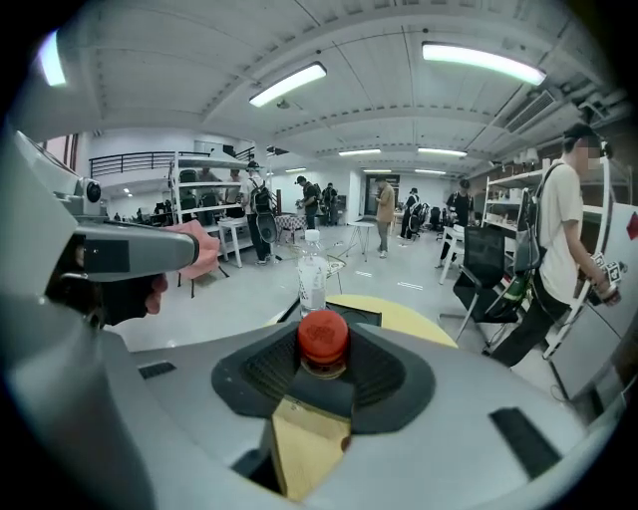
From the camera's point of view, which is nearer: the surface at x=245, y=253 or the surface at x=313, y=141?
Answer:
The surface at x=245, y=253 sits closer.
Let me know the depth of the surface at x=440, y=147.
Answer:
Somewhere near 3.16 m.
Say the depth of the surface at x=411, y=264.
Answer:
I'd say 2.58 m.
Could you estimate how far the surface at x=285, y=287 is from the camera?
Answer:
Maybe 1.88 m.
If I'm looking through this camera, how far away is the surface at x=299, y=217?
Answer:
Roughly 3.69 m.
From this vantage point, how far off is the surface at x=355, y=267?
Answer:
2.49 m.
